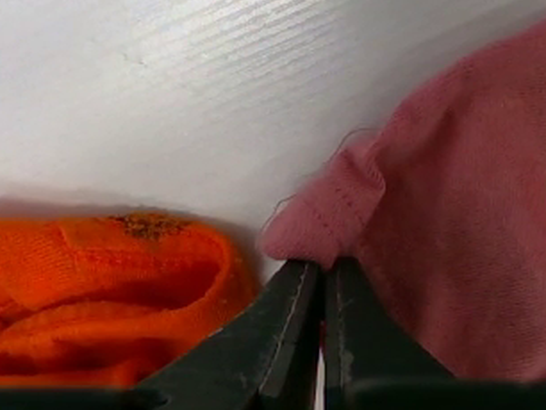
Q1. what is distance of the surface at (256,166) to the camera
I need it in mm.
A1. Roughly 148mm

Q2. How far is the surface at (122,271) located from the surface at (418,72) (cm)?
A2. Roughly 7.6cm

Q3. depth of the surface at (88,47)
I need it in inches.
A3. Roughly 5.8in

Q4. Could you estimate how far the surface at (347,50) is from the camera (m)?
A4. Roughly 0.134m

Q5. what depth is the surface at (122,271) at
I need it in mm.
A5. Roughly 155mm

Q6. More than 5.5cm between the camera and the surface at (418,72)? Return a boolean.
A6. True

